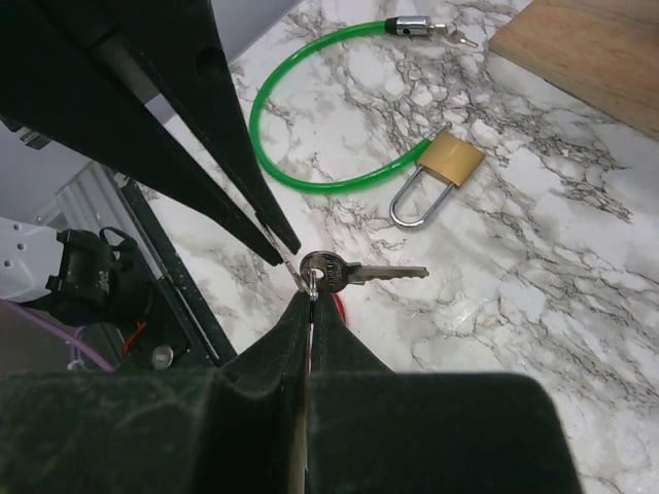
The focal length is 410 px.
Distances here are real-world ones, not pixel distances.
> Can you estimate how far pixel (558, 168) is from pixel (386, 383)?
44.1 centimetres
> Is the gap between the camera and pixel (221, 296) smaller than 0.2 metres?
no
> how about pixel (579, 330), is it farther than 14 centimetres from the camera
yes
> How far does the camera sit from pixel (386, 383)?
3.3 centimetres
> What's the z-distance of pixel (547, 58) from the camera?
43.5 centimetres
